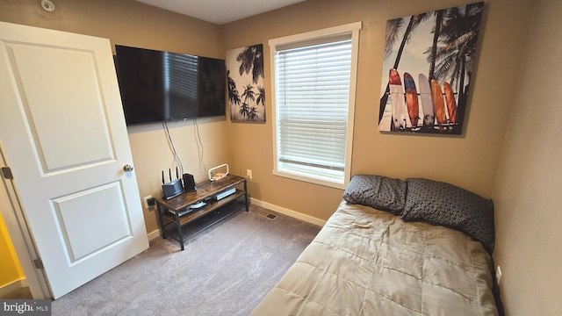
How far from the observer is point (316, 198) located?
2.60 m

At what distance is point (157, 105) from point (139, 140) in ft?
1.31

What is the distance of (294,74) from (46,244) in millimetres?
2597

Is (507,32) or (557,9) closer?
(557,9)

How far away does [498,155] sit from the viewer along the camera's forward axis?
161cm

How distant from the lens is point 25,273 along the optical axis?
5.42 ft

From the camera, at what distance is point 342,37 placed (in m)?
2.08

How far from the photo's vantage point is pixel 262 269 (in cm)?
200

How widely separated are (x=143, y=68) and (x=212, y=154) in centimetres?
128

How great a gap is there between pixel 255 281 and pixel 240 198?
150cm

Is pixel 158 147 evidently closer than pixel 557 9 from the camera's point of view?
No

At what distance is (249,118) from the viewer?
2.87m

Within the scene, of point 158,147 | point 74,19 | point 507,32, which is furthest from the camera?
point 158,147

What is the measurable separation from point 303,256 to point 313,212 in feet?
4.42

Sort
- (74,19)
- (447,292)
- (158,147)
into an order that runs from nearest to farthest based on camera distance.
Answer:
(447,292) → (74,19) → (158,147)

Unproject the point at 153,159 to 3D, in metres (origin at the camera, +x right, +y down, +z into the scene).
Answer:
(-1.37, 0.01, 2.37)

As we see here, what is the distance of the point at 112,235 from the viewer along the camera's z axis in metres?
2.01

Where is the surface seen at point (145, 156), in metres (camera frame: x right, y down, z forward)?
(-1.41, -0.01, 2.30)

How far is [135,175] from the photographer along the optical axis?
86.5 inches

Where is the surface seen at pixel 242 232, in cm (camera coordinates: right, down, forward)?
(-44, 85, 255)

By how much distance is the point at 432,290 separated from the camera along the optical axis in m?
1.09

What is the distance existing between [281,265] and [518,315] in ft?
4.98

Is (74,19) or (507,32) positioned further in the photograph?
(74,19)
